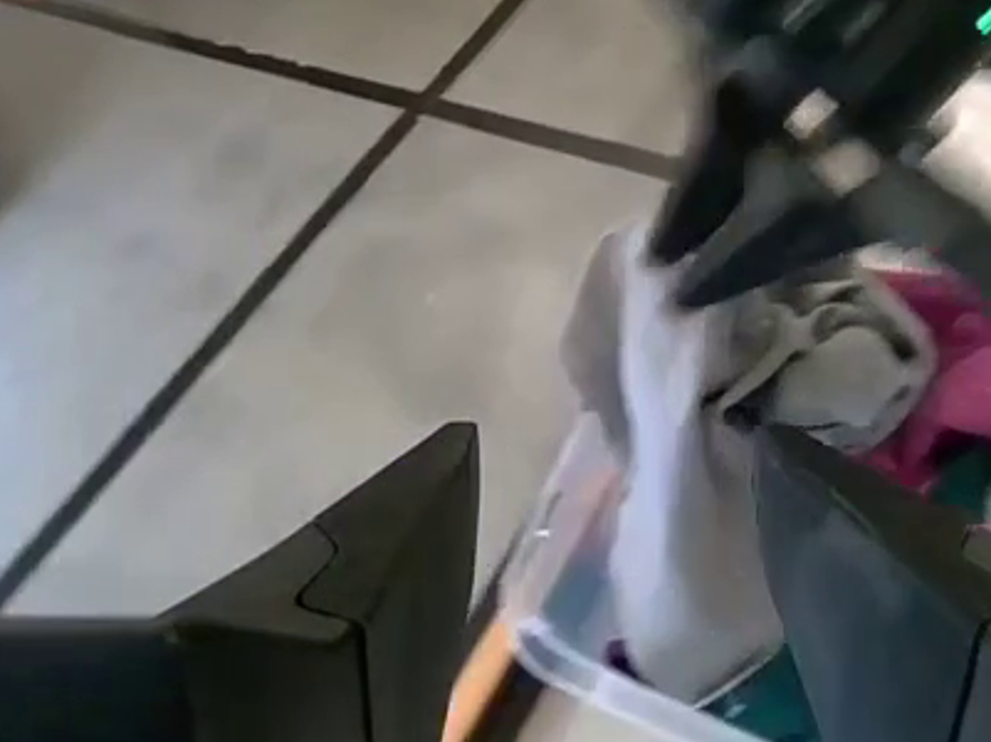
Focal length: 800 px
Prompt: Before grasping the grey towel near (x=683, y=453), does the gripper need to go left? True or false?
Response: false

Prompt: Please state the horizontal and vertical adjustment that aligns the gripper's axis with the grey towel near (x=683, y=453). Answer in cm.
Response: right by 3.8, then down by 9.3

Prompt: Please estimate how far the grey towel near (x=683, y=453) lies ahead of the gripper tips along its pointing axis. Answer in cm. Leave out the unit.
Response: 17.0

